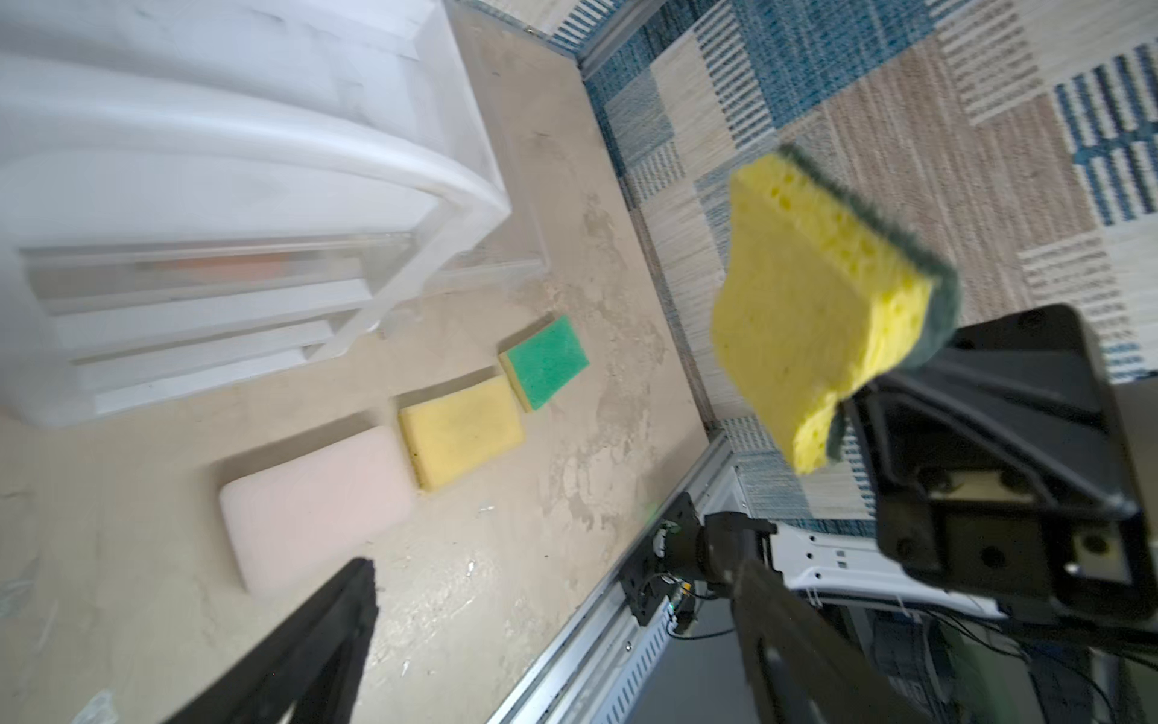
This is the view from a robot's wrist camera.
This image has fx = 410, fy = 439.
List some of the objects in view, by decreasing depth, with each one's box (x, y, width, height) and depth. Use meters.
1. green sponge: [499, 316, 90, 95], 0.474 m
2. pink sponge: [220, 427, 197, 168], 0.273 m

